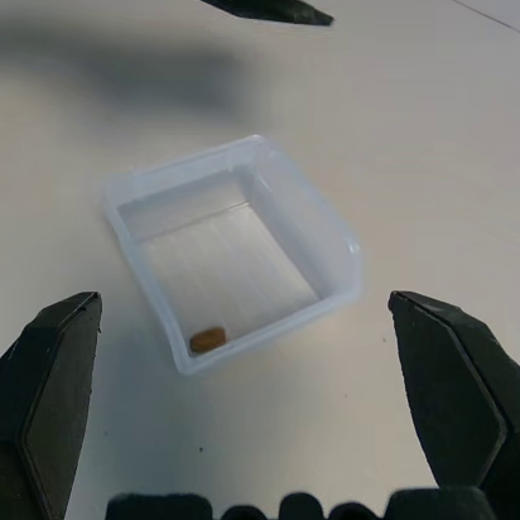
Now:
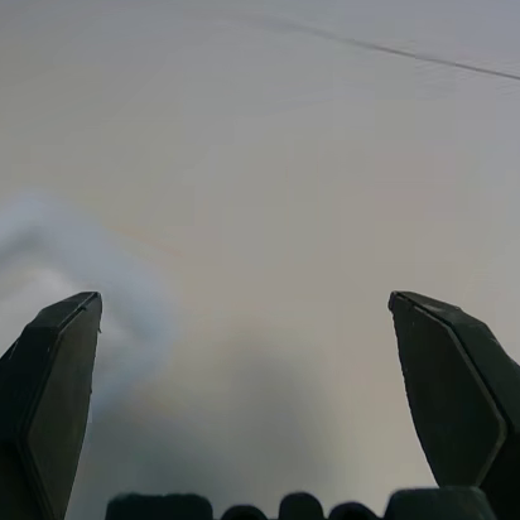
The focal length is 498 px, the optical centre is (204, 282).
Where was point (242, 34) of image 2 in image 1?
[454, 6]
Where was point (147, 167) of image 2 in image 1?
[337, 129]
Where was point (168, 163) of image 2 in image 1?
[358, 131]
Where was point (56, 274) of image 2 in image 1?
[245, 211]
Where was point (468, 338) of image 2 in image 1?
on the gripper
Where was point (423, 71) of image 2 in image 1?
out of view
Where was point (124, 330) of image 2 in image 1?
[299, 279]
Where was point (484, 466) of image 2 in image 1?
on the gripper
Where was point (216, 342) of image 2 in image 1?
[377, 316]
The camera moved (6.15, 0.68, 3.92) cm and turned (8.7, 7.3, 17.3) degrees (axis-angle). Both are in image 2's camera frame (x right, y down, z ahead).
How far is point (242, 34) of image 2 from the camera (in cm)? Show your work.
Match in image 1: (454, 6)
Lens distortion: too large to triangulate
Estimated depth ≈ 50.2 cm
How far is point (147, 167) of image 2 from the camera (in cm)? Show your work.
Match in image 1: (337, 129)
Lens distortion: small
Corrected for the turn = (337, 129) rotated by (-8.7, -7.3, -17.3) degrees = (231, 189)
Shift in x = 231 − 147 = 84 px
Pixels from centre = 231 − 204 = 27 px
Depth = (focal length × move right − pixels from centre × move ahead) / shift = (498 × 6.15 − 27 × 3.92) / 84 = (3062.7 − 105.84) / 84 = 2956.86 / 84 = 35.2 cm
